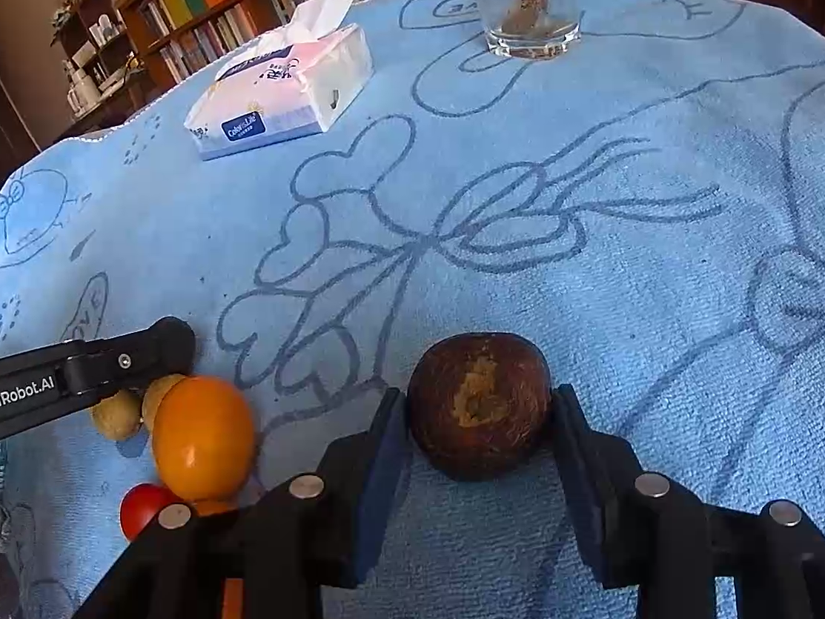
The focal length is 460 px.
From this photo, how wide is the dark brown round fruit?

Roughly 3.6 centimetres

What distance separates the dark brown round fruit from the camera?

Roughly 11.1 centimetres

